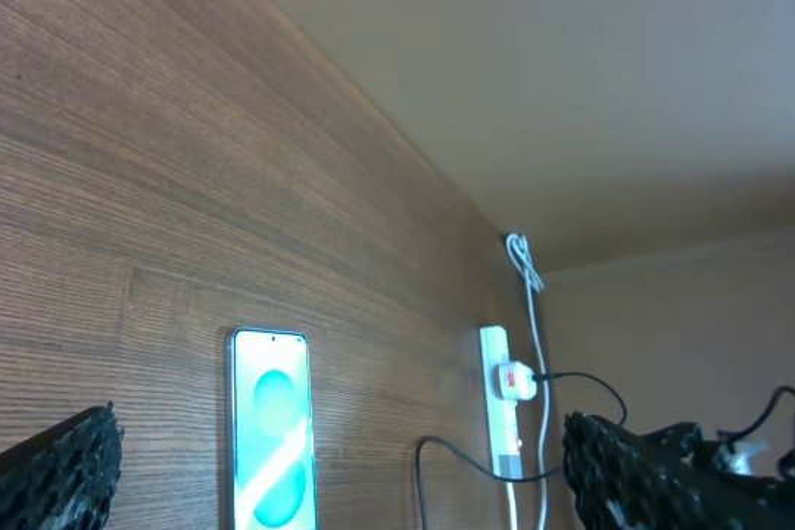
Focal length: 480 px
<question>Left or right: which way must the jaws travel to line up with the phone? Tell me briefly.</question>
<answer>For the phone, it's left.</answer>
<question>Determine if the end effector, advanced 20 cm along its pointing direction, would still be short of the phone.</question>
<answer>no</answer>
